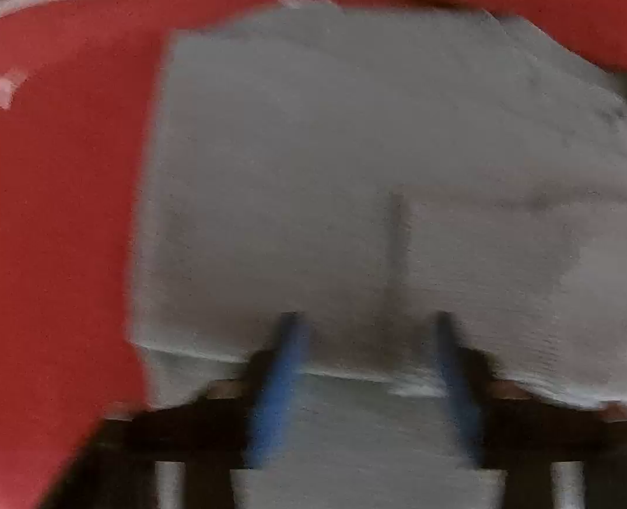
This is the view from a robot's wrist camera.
Operator: How far is the spot at pixel (75,195) located from the spot at pixel (434,369)? I need it in m. No need to be exact. Just the number.
Robot: 0.17
Operator: Please give distance of the spot at pixel (452,280) from the spot at pixel (196,21). I need it in m. No need to be exact. Just the number.
Robot: 0.18
Operator: Let me know the depth of the spot at pixel (75,195). I need it in m. No need to be exact. Just the number.
Robot: 0.14
Operator: how far away is the spot at pixel (452,280) from the camera in this shot
I need it in m. No need to be exact. Just the number.
Robot: 0.13
Operator: Depth of the spot at pixel (434,369) from the viewer? I need it in m. No need to be exact. Just the number.
Robot: 0.12
Operator: Estimate depth: the spot at pixel (196,21). I need it in m. No need to be exact. Just the number.
Robot: 0.16
Operator: From where this photo was taken, how far away is the spot at pixel (514,57)? I need it in m. No need to be exact. Just the number.
Robot: 0.15
